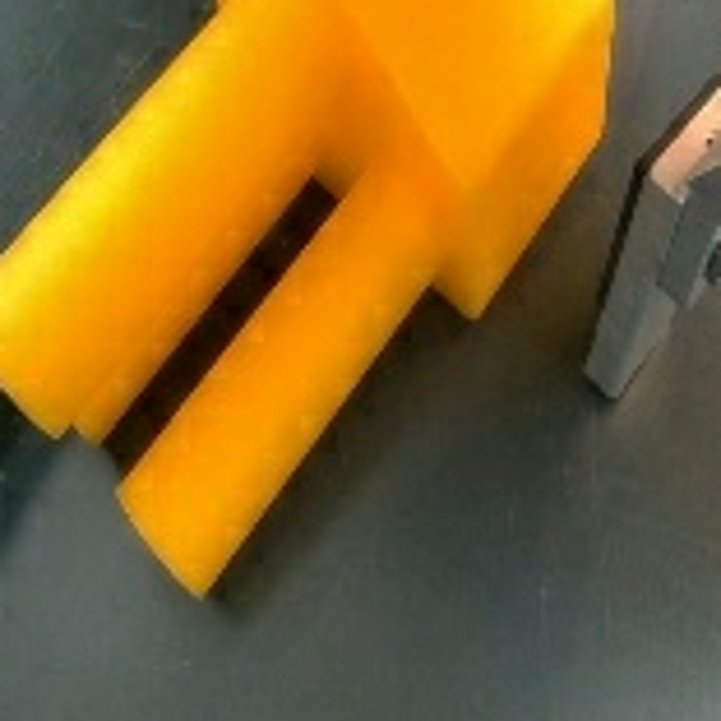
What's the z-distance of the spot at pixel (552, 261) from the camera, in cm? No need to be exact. 14 centimeters from the camera.
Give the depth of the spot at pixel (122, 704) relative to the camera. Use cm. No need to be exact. It's about 12 centimeters away.
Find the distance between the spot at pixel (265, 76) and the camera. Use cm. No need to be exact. 14 centimeters or so.
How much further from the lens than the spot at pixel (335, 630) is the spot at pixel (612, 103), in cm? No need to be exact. 4 centimeters behind.
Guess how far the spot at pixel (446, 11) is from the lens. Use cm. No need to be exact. It's about 11 centimeters away.
